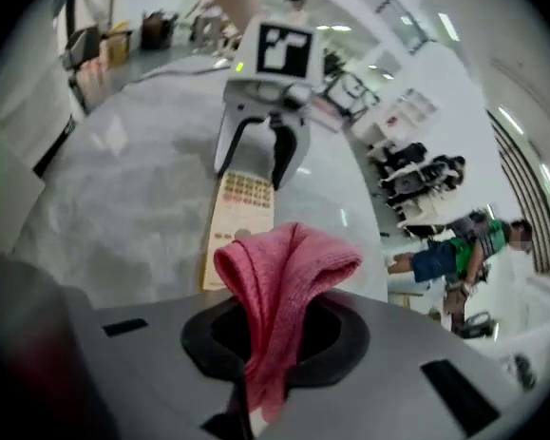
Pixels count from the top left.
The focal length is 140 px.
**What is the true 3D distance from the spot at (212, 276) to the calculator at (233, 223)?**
60 mm.

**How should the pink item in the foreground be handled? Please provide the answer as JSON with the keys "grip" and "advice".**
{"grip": "gentle pinch", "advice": "Grasp a fold of the soft material and lift it slowly, keeping it clear of the gripper's moving parts."}

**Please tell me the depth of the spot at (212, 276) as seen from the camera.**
132 mm.

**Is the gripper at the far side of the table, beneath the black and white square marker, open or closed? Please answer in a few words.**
It is open.

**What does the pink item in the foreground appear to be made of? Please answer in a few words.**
Soft woven fabric.

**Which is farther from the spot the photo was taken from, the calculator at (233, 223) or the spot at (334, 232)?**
The spot at (334, 232).

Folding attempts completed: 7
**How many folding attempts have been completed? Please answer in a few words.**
7 attempts.

